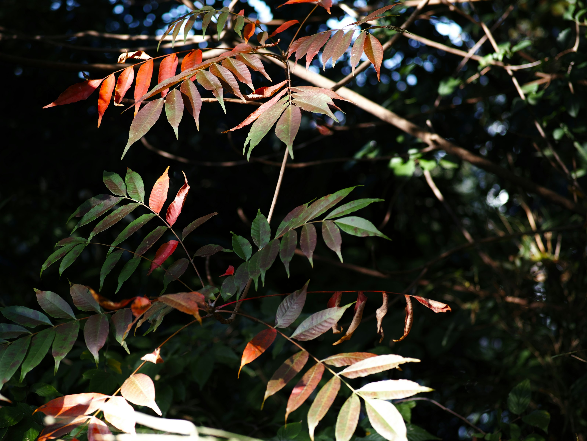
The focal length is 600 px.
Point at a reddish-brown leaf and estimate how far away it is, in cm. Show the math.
Position in the image: (73, 405)
Endpoints: (34, 411), (106, 397)
Apparent span = √((106 − 34)² + (411 − 397)²) = 73 px
Actual span ≈ 7.8 cm
Depth = focal length × actual span ÷ apparent span = 600 × 7.8 ÷ 73 = 64.1 cm
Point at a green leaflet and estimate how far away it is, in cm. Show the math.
Position in the image: (263, 125)
Endpoints: (242, 153), (287, 95)
Apparent span = √((287 − 242)² + (153 − 95)²) = 73 px
Actual span ≈ 8.3 cm
Depth = focal length × actual span ÷ apparent span = 600 × 8.3 ÷ 73 = 68.2 cm
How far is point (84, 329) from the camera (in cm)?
66.0
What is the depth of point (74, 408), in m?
0.633
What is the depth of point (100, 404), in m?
0.636
